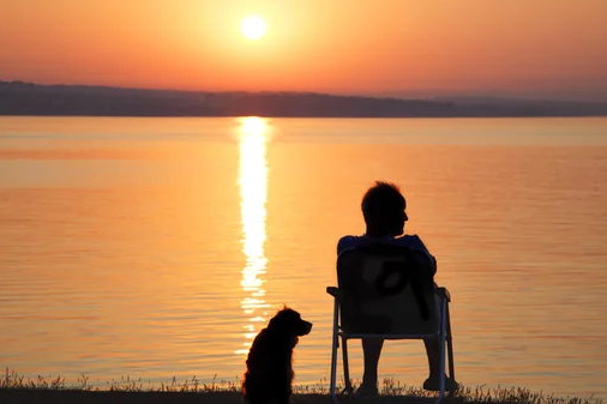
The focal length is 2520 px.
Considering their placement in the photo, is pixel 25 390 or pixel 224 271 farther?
pixel 224 271

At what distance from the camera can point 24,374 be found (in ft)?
76.9

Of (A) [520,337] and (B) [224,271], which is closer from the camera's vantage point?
(A) [520,337]

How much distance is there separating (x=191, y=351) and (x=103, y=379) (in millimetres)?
2507

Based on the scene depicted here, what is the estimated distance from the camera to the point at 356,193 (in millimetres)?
79504

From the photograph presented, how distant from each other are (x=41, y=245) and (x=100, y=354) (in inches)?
839

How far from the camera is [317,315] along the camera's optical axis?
97.1 ft

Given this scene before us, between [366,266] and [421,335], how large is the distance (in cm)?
49

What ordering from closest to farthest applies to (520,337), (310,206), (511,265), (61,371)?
(61,371) < (520,337) < (511,265) < (310,206)

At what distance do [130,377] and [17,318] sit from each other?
6.94 metres

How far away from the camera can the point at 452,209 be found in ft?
216

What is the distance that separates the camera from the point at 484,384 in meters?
22.6

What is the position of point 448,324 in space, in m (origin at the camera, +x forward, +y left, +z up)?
(14.32, -0.82, -0.69)

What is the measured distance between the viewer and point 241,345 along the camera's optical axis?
1018 inches

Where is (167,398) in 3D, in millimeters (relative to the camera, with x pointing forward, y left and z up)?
(14512, 784, -1132)

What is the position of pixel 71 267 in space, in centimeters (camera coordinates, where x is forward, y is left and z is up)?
(3977, 366, -104)

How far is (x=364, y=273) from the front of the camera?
14.0m

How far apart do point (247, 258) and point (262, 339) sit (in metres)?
28.6

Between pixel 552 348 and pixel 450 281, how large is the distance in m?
10.1

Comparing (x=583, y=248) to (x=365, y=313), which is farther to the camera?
(x=583, y=248)

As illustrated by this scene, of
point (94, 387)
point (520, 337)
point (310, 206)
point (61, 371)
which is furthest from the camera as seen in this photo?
point (310, 206)

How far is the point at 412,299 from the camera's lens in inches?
546

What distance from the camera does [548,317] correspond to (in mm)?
30847
